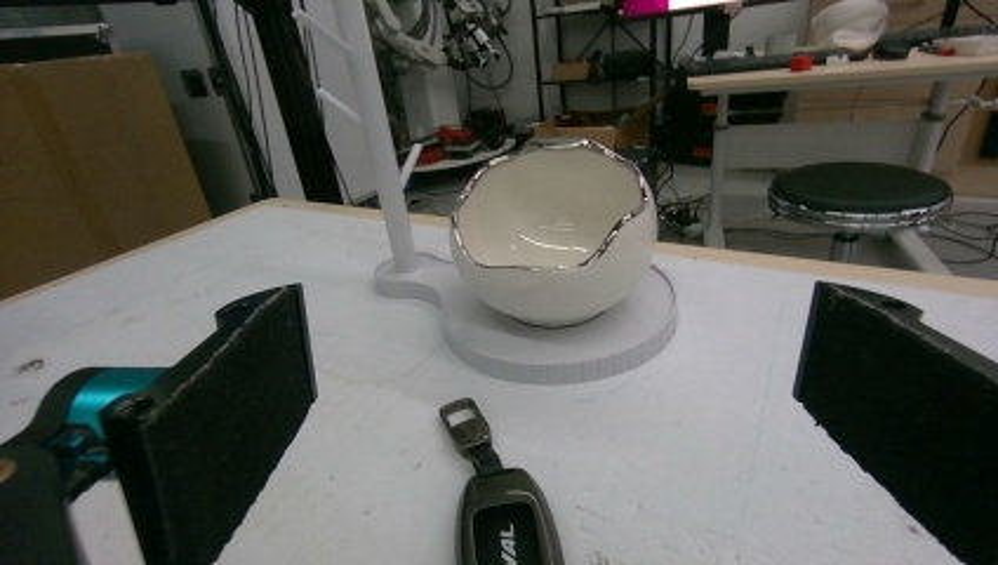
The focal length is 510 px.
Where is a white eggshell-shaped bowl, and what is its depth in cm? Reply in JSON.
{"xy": [551, 217], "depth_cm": 38.5}
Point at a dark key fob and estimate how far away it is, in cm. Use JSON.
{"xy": [507, 535], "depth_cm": 20.6}
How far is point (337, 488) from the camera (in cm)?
25.7
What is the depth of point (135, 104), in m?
1.728
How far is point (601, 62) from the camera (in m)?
3.029
